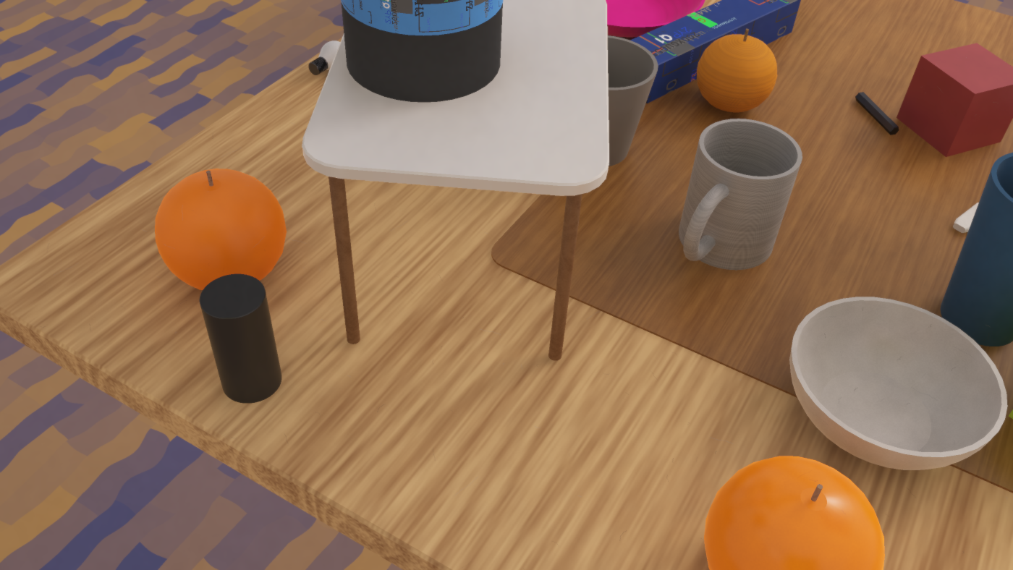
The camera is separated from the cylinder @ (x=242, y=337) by 50 cm.
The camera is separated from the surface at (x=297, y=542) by 137 cm.
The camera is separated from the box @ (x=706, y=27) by 81 cm.
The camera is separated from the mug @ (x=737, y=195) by 59 cm.
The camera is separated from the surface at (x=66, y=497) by 141 cm.
